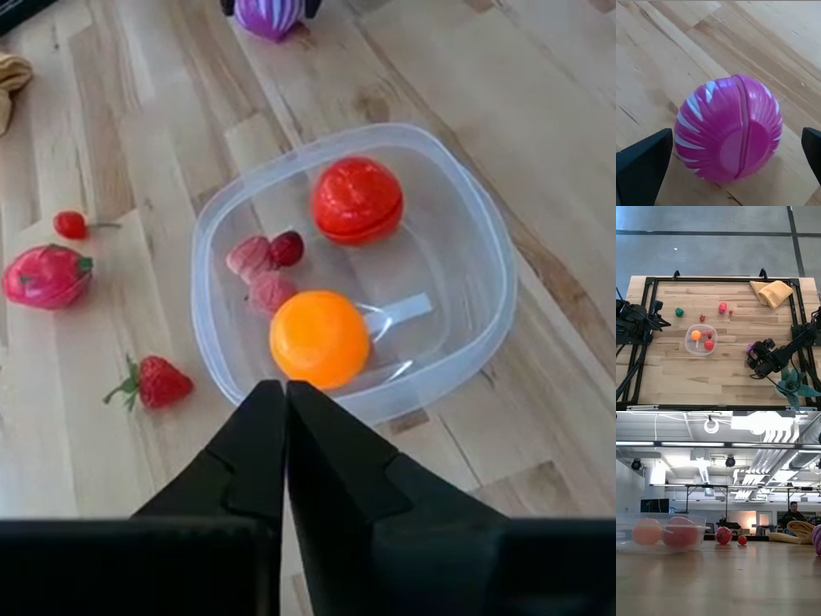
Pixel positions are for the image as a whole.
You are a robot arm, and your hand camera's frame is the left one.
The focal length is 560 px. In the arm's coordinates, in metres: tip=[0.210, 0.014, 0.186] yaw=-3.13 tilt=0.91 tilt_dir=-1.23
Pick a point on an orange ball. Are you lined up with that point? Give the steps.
Orange ball: at (318, 336)
Where the gripper would land if lowered vertically: (419, 528)
Gap right in the image ~ -0.032 m
Gap up in the image ~ 0.089 m
Image right, in the arm's axes = (cos(yaw), sin(yaw)) = (cos(-3.13), sin(-3.13)) = (-1.000, -0.012)
Image up, in the arm's axes = (-sin(yaw), cos(yaw)) = (0.012, -1.000)
Move = gap right * image right + gap up * image up = -0.032 * (-1.000, -0.012) + 0.089 * (0.012, -1.000) = (0.033, -0.089) m
New position = tip + move = (0.210, 0.014) + (0.033, -0.089) = (0.243, -0.075) m
Distance to move = sqrt(0.033**2 + (-0.089)**2) = 0.095 m
Lined up (within 0.02 m)? 0.095 >= 0.02, so no
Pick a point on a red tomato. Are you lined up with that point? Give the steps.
Red tomato: at (356, 195)
Where the gripper would land if lowered vertically: (419, 528)
Gap right in the image ~ -0.003 m
Gap up in the image ~ 0.168 m
Image right, in the arm's axes = (cos(yaw), sin(yaw)) = (cos(-3.13), sin(-3.13)) = (-1.000, -0.012)
Image up, in the arm's axes = (-sin(yaw), cos(yaw)) = (0.012, -1.000)
Move = gap right * image right + gap up * image up = -0.003 * (-1.000, -0.012) + 0.168 * (0.012, -1.000) = (0.005, -0.168) m
New position = tip + move = (0.210, 0.014) + (0.005, -0.168) = (0.215, -0.154) m
Distance to move = sqrt(0.005**2 + (-0.168)**2) = 0.168 m
Lined up (within 0.02 m)? 0.168 >= 0.02, so no
